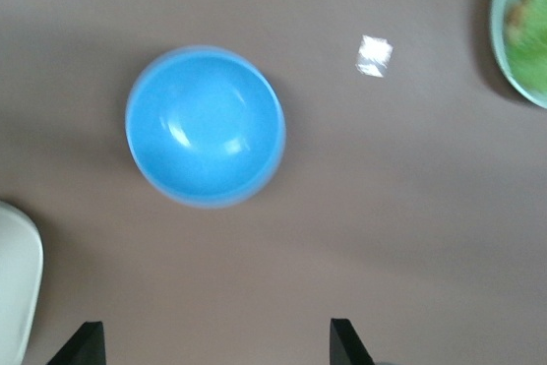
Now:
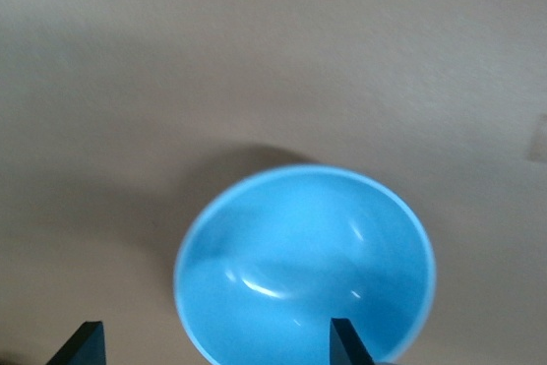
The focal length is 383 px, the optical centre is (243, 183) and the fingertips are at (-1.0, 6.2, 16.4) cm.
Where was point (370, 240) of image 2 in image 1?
[250, 108]
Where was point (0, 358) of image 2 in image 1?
[12, 199]
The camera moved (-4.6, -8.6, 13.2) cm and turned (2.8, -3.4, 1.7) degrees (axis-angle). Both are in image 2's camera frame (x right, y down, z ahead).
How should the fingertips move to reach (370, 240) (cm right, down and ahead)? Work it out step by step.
Same point in image 1: (250, 108)
Lens distortion: small
Without the rotation = (250, 108) rotated by (-2.8, 3.4, -1.7) degrees = (271, 127)
Parallax in y = 127 - 240 = -113 px
Pixels from centre = 127 - 183 = -56 px
Depth = (focal length * move down - pixels from centre * move ahead) / parallax = (383 * (-8.6) - (-56) * 13.2) / (-113) = (-3293.8 - (-739.2)) / (-113) = -2554.6 / (-113) = 22.6 cm
Right of the camera = (x - centre x) * depth / focal length = (370 - 243) * 22.6 / 383 = 7.5 cm
Down from the camera = (y - centre y) * depth / focal length = (240 - 183) * 22.6 / 383 = 3.4 cm
From the fingertips = (right, down, depth) - fingertips = (7.5, 3.4, 22.6) - (-1.0, 6.2, 16.4) = (8.5, -2.8, 6.2) cm
If I closed now, would that point be between the fingertips? no
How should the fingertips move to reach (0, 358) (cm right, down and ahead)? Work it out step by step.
Same point in image 1: (12, 199)
Lens distortion: small
Without the rotation = (12, 199) rotated by (-2.8, 3.4, -1.7) degrees = (42, 223)
Parallax in y = 223 - 358 = -135 px
Pixels from centre = 223 - 183 = 40 px
Depth = (focal length * move down - pixels from centre * move ahead) / parallax = (383 * (-8.6) - 40 * 13.2) / (-135) = (-3293.8 - 528) / (-135) = -3821.8 / (-135) = 28.3 cm
Right of the camera: about -18.2 cm
Down from the camera: about 13.1 cm
From the fingertips = (right, down, depth) - fingertips = (-18.2, 13.1, 28.3) - (-1.0, 6.2, 16.4) = (-17.2, 6.9, 11.9) cm
If I closed now, would that point be between the fingertips? no
